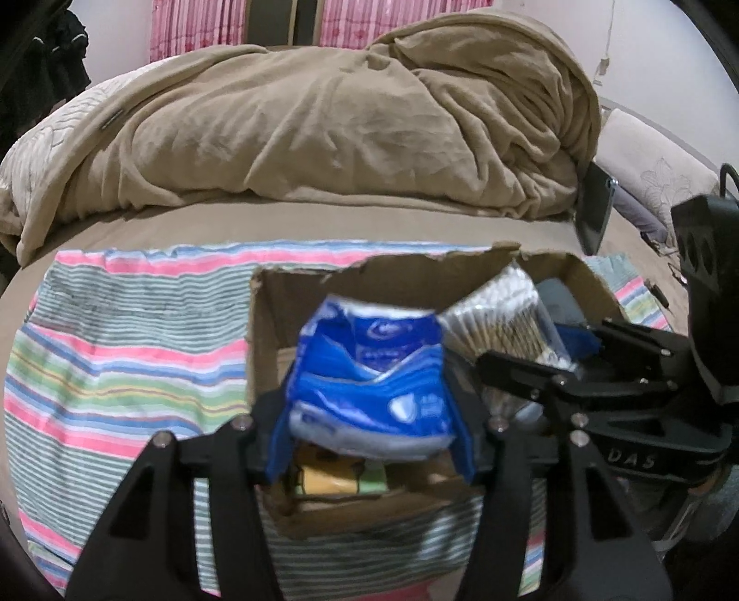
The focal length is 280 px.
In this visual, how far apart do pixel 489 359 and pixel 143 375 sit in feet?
0.724

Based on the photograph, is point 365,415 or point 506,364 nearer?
point 365,415

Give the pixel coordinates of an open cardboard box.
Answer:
[266, 333]

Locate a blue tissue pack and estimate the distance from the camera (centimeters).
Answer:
(370, 370), 9.4 centimeters

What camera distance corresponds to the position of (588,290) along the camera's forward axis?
7.42 inches

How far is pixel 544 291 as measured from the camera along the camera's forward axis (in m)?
0.196

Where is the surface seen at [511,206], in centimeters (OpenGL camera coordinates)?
(25.7, 16.5, -43.9)

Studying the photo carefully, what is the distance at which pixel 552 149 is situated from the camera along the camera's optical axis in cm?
38.8

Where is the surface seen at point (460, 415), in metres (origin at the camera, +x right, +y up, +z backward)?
(0.029, -0.036, -0.079)

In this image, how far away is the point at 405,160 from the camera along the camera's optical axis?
0.352 metres

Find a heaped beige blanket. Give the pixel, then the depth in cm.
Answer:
[324, 130], 31.2 cm

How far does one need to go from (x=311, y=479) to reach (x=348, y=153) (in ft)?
1.158

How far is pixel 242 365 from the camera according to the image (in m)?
0.167

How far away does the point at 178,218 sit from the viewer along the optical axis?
30.8 cm

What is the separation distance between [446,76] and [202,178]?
421mm

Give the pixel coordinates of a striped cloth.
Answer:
[125,361]

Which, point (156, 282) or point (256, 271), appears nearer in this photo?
point (256, 271)

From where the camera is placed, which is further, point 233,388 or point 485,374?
point 233,388

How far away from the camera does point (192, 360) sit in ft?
0.584

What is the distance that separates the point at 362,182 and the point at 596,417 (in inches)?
14.55

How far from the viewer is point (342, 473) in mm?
109
